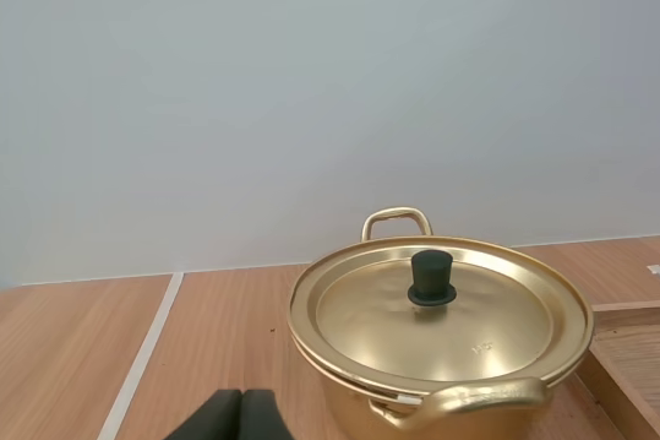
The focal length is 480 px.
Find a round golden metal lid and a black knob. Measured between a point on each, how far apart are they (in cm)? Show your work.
Round golden metal lid: at (516, 321), depth: about 25.8 cm
Black knob: at (431, 288), depth: about 26.9 cm
Gap across the image: about 4.7 cm
Depth gap = 26.9 - 25.8 = 1.1 cm
Total distance = sqrt(gap across the image^2 + depth gap^2) = sqrt(4.7^2 + 1.1^2) = 4.8 cm
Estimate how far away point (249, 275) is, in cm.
48.9
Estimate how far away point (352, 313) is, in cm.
28.1
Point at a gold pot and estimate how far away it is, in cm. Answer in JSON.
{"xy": [440, 340], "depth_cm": 24.7}
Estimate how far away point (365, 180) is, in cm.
45.4
